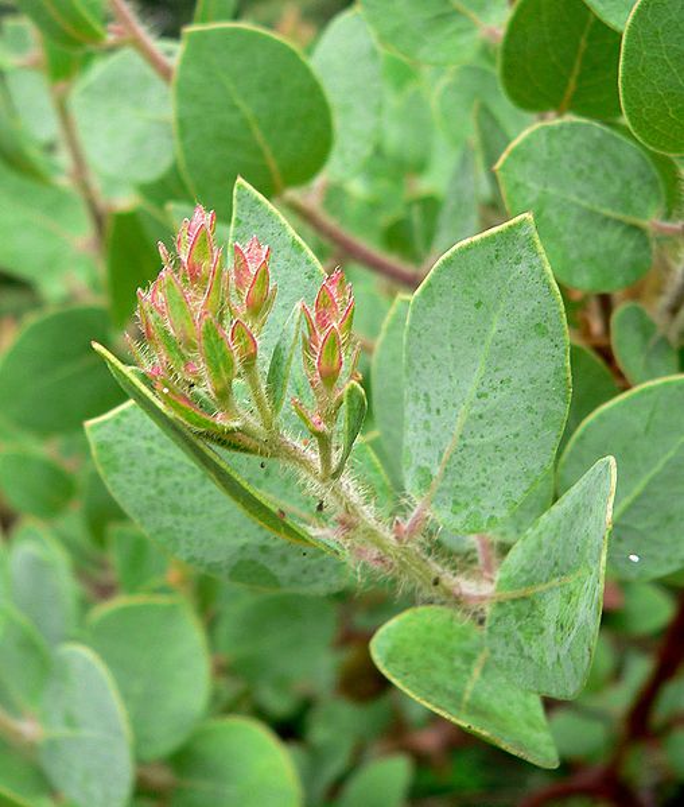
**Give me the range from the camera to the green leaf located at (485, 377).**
0.184 meters

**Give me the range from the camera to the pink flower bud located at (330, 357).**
0.170 meters

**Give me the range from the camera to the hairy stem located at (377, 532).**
0.186 meters

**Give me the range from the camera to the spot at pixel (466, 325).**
0.182 meters

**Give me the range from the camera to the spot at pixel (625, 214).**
0.215 meters

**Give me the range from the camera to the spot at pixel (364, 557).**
0.189 meters

